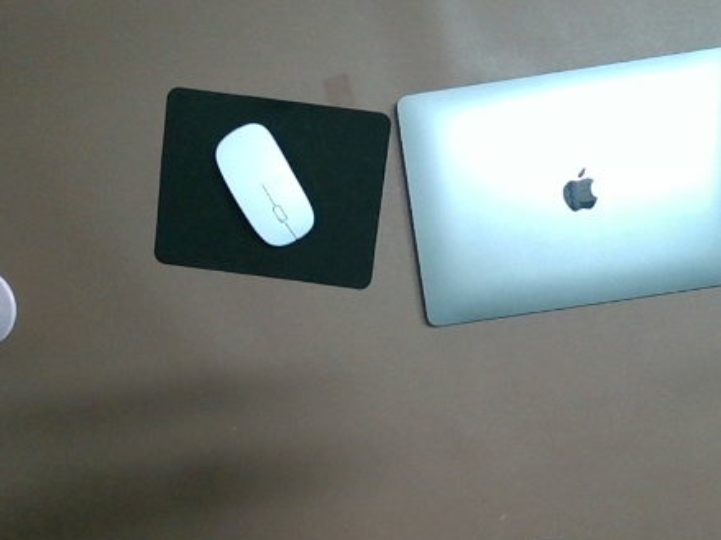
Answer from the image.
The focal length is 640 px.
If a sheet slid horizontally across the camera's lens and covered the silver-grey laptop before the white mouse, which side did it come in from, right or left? Right
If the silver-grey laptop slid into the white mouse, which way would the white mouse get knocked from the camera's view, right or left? Left
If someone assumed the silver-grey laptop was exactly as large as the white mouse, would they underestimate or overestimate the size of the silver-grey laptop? Underestimate
